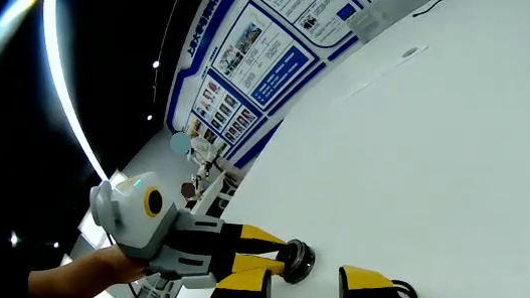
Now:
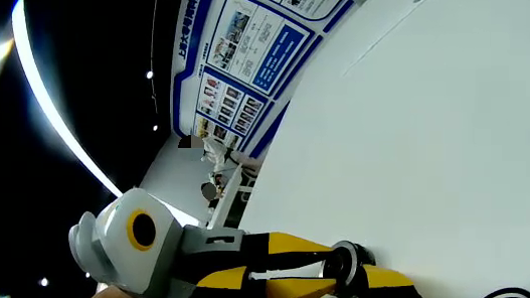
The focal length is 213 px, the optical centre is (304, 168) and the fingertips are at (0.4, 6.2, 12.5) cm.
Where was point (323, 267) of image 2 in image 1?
[277, 253]
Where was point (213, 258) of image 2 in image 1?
[200, 236]
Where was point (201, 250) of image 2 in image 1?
[191, 228]
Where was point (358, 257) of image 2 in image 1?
[304, 252]
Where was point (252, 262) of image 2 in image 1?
[229, 242]
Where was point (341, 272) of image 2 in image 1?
[288, 259]
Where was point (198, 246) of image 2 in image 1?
[188, 225]
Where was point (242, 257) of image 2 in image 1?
[221, 238]
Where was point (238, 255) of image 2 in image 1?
[219, 236]
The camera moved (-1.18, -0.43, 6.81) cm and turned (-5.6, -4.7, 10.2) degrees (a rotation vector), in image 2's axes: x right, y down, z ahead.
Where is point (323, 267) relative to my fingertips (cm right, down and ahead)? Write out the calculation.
Same point in image 1: (277, 253)
Lens distortion: small
With the camera's turn undone = (277, 253) rotated by (5.6, 4.7, -10.2) degrees = (308, 231)
Parallax in y = 231 - 267 = -36 px
Pixels from centre = 231 - 168 = 63 px
Depth = (focal length * move down - pixels from centre * move ahead) / parallax = (213 * (-0.43) - 63 * 6.81) / (-36) = (-91.59 - 429.03) / (-36) = -520.62 / (-36) = 14.5 cm
Right of the camera ~ 1.4 cm
Down from the camera ~ 7.3 cm
From the fingertips = (right, down, depth) - fingertips = (1.4, 7.3, 14.5) - (0.4, 6.2, 12.5) = (1.0, 1.1, 2.0) cm
Between the fingers? no
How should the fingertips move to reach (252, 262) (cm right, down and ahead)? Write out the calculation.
Same point in image 1: (229, 242)
Lens distortion: small
With the camera's turn undone = (229, 242) rotated by (5.6, 4.7, -10.2) degrees = (262, 228)
Parallax in y = 228 - 262 = -34 px
Pixels from centre = 228 - 168 = 60 px
Depth = (focal length * move down - pixels from centre * move ahead) / parallax = (213 * (-0.43) - 60 * 6.81) / (-34) = (-91.59 - 408.6) / (-34) = -500.19 / (-34) = 14.7 cm
Right of the camera ~ -3.9 cm
Down from the camera ~ 7.1 cm
From the fingertips = (right, down, depth) - fingertips = (-3.9, 7.1, 14.7) - (0.4, 6.2, 12.5) = (-4.3, 0.9, 2.2) cm
Between the fingers? no
